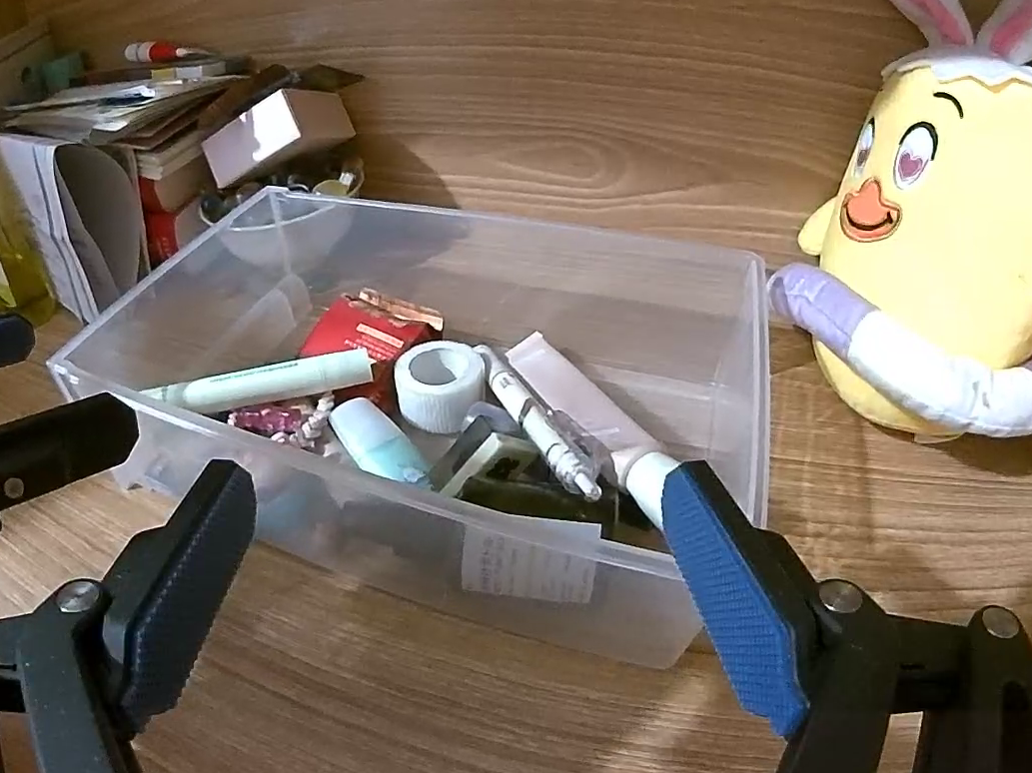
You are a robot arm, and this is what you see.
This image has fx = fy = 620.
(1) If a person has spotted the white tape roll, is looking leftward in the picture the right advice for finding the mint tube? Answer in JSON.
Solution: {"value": "yes"}
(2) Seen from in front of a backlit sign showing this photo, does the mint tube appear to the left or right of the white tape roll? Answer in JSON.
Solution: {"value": "left"}
